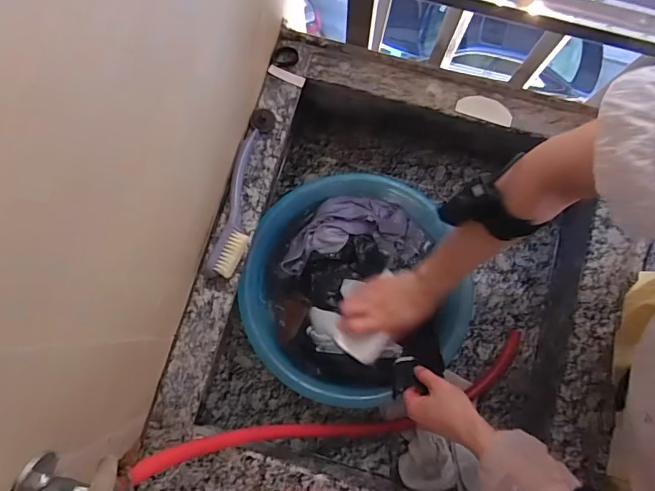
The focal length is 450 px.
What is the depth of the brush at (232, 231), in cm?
64.7
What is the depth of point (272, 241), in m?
0.666
